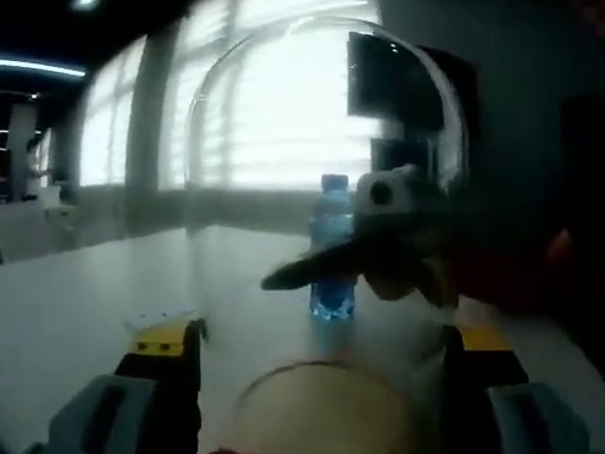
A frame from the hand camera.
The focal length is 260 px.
How far away from the viewer does the surface at (217, 364) sit? Tell me briefly.
Somewhere near 26 centimeters.
Would you say the surface at (301, 275) or the surface at (137, 129) is farther from the camera? Answer in a sentence.
It's the surface at (137, 129).
Estimate how far from the lens the surface at (247, 28) is. Tell me briefly.
Looks like 151 centimeters.
What is the depth value of the surface at (166, 160)? Answer in a sentence.
It's about 192 centimeters away.
Who's closer to the camera, the surface at (405, 338) or the surface at (173, 23)? Tell me briefly.
The surface at (405, 338), it seems.
